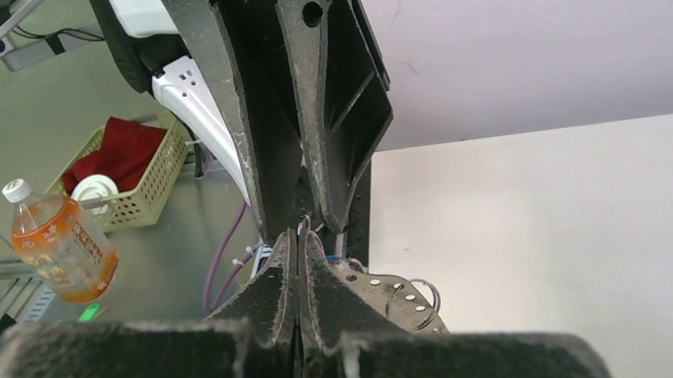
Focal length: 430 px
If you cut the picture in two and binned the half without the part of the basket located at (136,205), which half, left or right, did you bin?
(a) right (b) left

a

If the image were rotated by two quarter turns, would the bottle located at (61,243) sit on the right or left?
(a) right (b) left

a

